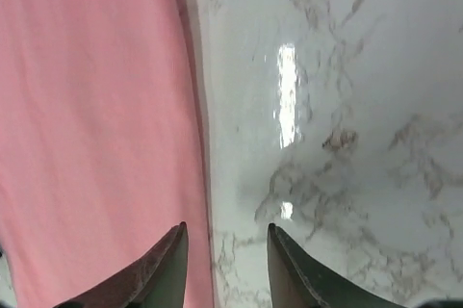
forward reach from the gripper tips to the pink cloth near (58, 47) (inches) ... 3.7
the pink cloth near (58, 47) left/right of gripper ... left
